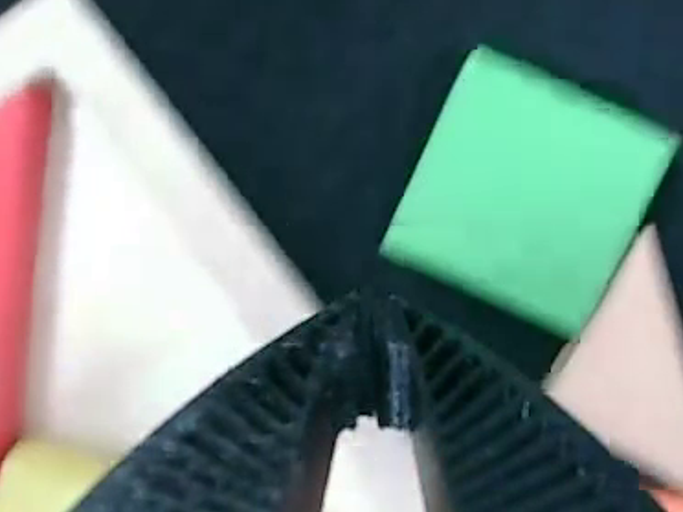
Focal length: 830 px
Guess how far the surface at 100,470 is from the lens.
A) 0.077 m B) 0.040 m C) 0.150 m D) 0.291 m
C
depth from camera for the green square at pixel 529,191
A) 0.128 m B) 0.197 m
A
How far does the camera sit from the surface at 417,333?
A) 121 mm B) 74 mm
A
